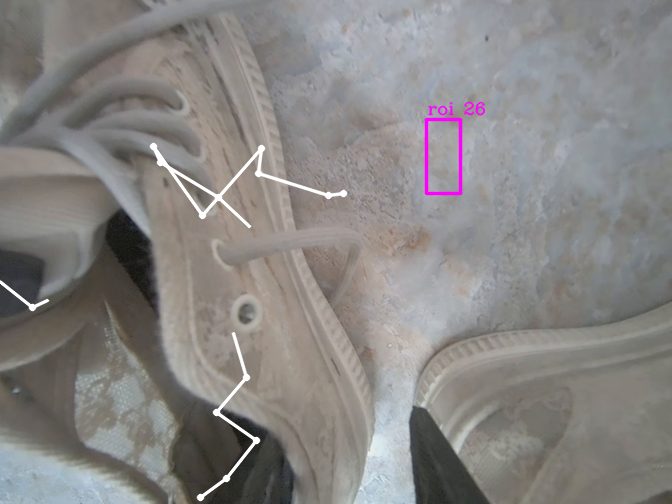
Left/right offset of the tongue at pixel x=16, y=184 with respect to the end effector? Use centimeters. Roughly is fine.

Left: 7cm.

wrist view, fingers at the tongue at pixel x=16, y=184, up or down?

Up.

